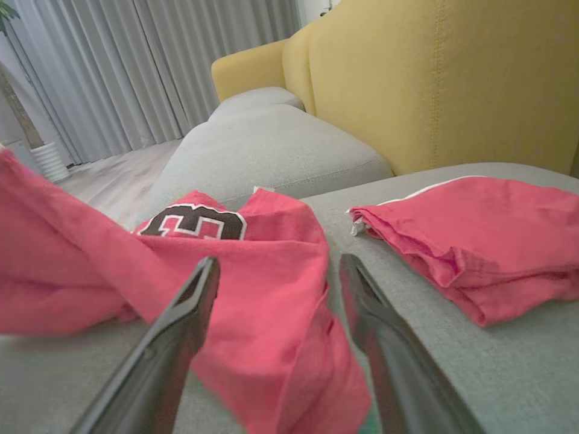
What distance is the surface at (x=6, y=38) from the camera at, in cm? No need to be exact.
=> 293
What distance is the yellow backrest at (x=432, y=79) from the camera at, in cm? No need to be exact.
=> 50
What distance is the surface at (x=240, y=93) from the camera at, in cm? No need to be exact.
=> 267
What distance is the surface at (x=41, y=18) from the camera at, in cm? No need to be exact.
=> 291
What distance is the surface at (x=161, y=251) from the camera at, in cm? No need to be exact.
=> 20
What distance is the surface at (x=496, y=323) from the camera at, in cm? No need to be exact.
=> 18
